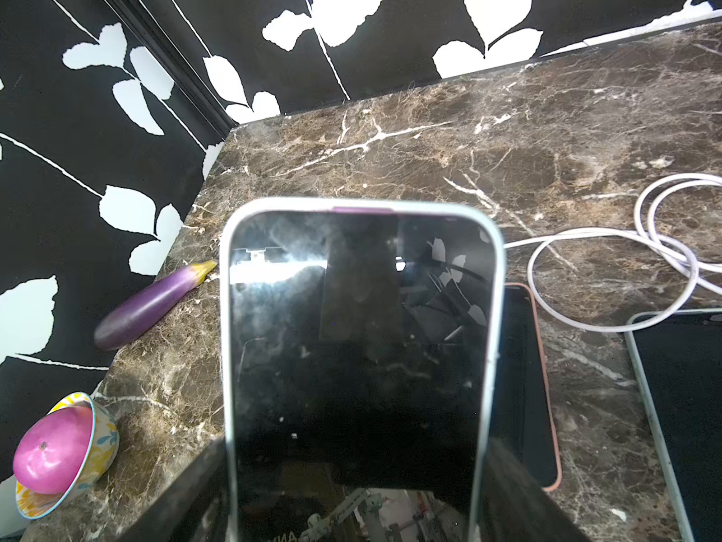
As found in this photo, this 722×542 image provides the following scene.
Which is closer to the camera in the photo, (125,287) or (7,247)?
(7,247)

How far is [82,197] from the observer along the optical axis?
44.5 cm

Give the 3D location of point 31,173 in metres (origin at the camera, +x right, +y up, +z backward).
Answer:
(-0.448, 0.124, -0.396)

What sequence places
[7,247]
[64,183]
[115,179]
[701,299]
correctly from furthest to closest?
1. [115,179]
2. [64,183]
3. [7,247]
4. [701,299]

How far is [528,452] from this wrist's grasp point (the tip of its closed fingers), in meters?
0.20

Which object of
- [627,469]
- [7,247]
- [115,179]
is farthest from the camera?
[115,179]

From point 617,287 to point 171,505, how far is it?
323mm

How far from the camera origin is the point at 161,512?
6.1 centimetres

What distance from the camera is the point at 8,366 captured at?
378mm

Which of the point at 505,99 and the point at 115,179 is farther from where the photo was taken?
the point at 115,179

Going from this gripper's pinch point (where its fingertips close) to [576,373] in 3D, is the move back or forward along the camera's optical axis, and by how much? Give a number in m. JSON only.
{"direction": "forward", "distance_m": 0.150}

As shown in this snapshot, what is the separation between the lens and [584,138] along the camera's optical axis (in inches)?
13.06

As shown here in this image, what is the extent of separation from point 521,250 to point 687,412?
153mm

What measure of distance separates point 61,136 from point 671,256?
2.349ft

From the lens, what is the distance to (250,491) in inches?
3.07

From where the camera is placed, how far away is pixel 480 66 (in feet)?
1.44

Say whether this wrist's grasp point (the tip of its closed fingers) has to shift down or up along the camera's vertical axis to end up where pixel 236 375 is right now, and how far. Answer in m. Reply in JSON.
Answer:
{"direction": "up", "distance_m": 0.027}

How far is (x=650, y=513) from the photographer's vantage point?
198 mm

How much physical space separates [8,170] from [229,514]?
1.797ft

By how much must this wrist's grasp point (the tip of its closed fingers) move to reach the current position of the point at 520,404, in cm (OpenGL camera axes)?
(12.7, -4.5, -14.7)

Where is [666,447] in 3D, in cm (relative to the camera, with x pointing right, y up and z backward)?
(19.8, -10.7, -20.3)

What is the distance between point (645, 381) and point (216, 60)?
700 millimetres

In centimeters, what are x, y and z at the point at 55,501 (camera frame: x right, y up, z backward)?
(-33.0, -23.1, -30.8)

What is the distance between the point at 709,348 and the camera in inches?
8.52

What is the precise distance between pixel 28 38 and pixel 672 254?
0.75 meters

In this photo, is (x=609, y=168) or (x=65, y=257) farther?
(x=65, y=257)

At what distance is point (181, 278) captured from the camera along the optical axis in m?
0.43
